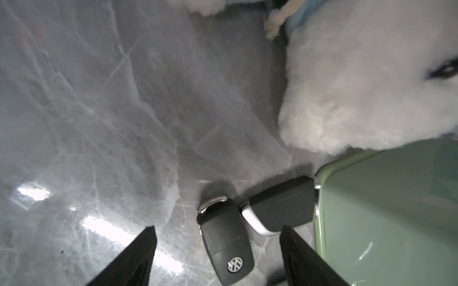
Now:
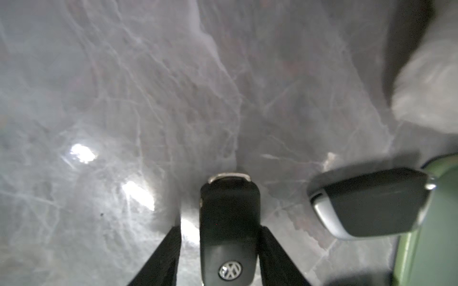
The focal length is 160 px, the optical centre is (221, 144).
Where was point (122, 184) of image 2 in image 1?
[81, 222]
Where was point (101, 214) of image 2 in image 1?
[62, 251]
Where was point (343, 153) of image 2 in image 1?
[259, 171]
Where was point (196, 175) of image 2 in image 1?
[146, 204]
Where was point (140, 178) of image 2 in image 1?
[97, 214]
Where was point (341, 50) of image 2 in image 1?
[243, 104]
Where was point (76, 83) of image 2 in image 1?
[38, 146]
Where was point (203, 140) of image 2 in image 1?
[150, 176]
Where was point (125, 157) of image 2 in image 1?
[83, 199]
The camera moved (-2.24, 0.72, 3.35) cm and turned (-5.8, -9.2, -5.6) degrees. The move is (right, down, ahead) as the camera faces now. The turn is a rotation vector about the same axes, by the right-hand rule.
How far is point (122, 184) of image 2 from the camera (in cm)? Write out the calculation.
Same point in image 1: (81, 222)
Lens distortion: small
Corrected for the turn = (81, 222) rotated by (5.8, 9.2, 5.6) degrees = (120, 185)
Parallax in x = 120 − 122 = -2 px, too small to triangulate
Estimated depth ≈ 8.3 cm
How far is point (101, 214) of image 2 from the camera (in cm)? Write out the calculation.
Same point in image 1: (62, 251)
Lens distortion: small, but non-square pixels can throw off triangulation
Estimated depth ≈ 8.5 cm
